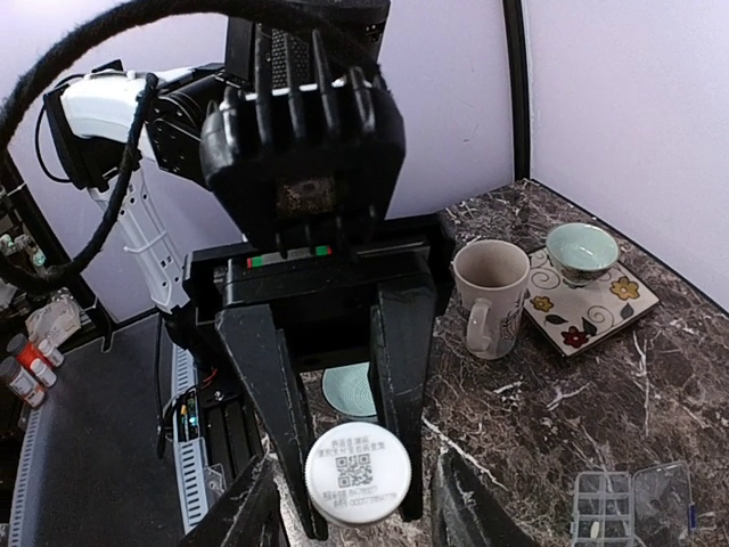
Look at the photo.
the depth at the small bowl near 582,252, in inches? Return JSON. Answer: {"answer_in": 21.5}
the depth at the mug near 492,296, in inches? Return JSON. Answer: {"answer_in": 16.1}
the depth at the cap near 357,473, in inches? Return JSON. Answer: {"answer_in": 3.3}
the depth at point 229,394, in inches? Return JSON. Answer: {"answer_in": 20.7}
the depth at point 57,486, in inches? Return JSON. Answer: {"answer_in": 17.2}
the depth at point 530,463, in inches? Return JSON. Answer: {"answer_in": 14.6}
